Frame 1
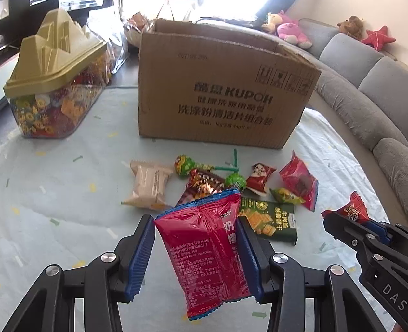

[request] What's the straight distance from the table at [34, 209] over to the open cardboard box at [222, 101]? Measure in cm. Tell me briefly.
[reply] Just about 26.5 cm.
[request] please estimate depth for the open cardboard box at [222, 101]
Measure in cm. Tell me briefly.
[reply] The depth is 24.2 cm.
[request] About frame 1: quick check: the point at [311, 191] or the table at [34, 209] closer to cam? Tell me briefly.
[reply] Looks like the table at [34, 209].
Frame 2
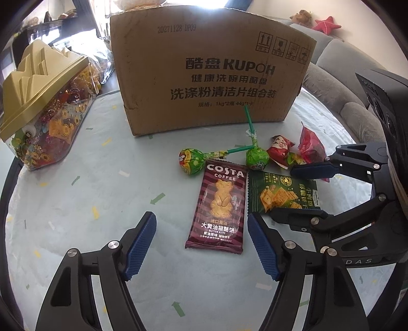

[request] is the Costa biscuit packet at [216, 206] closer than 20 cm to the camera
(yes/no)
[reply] Yes
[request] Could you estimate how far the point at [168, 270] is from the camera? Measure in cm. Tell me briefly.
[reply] Estimated at 10.5 cm.
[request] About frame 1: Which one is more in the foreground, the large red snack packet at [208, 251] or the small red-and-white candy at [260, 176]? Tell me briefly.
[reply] The large red snack packet is nearer.
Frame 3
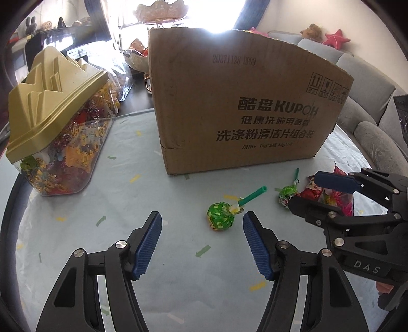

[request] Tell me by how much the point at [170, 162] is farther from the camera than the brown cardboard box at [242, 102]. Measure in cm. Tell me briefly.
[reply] About 4.3 cm.
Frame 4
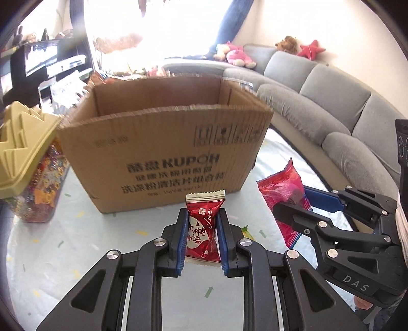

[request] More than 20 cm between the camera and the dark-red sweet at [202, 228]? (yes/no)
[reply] No
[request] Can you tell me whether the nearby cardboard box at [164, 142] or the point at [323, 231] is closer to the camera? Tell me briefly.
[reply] The point at [323, 231], I think.
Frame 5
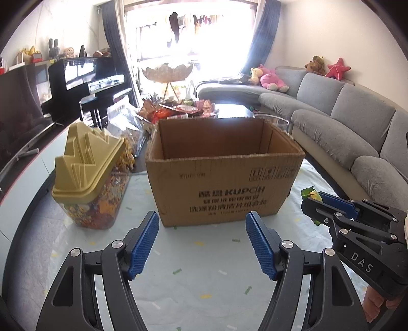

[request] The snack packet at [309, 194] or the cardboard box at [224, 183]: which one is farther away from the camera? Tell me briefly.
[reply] It would be the cardboard box.
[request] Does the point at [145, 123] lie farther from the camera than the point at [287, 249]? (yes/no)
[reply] Yes
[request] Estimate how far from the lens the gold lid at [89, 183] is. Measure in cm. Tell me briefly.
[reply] The depth is 21.4 cm.
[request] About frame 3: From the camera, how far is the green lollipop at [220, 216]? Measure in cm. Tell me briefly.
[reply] Close to 13.1 cm.
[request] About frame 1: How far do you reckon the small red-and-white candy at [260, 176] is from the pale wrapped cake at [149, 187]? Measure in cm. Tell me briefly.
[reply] Straight line: 13.3 cm.
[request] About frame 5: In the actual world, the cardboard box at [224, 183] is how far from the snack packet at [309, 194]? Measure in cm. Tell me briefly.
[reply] About 11.4 cm.
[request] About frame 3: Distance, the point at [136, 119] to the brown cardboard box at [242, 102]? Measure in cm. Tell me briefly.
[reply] ~21.4 cm
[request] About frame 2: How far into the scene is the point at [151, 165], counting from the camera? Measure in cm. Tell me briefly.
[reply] Approximately 16.1 cm.
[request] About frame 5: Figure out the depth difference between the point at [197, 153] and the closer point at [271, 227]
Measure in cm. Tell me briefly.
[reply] Roughly 7.4 cm.
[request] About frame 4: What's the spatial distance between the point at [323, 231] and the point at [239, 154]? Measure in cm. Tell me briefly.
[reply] They're about 13.2 cm apart.
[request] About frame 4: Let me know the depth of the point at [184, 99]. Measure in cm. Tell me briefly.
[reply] Maybe 25.3 cm.
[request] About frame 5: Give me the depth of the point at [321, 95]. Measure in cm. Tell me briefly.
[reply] 122.4 cm.
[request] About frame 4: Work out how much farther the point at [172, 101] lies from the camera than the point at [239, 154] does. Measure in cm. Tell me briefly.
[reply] 6.1 cm more distance.
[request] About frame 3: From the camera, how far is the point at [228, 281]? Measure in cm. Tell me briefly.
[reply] That's 10.9 cm.
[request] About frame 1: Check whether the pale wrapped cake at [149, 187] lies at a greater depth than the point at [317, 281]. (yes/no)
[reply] Yes
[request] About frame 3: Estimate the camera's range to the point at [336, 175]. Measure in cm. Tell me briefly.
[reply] It's roughly 12.0 cm from the lens.
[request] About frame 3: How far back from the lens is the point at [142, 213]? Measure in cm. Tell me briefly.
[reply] Approximately 14.8 cm.
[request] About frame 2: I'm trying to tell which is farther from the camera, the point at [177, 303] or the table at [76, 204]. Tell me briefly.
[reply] That would be the table at [76, 204].
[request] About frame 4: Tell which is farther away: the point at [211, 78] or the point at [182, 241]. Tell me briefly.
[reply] the point at [211, 78]
